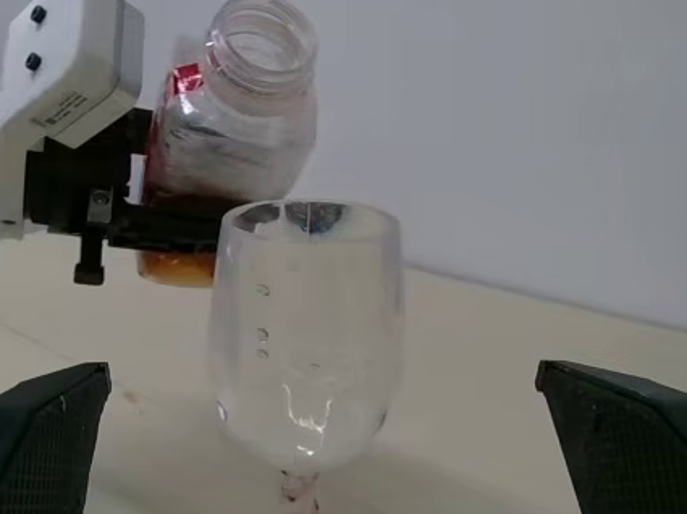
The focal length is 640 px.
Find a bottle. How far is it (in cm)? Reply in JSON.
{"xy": [231, 115], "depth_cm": 21.3}
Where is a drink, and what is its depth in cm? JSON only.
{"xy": [175, 267], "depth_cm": 26.5}
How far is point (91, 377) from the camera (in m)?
0.096
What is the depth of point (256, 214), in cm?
18.9
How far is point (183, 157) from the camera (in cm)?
22.8
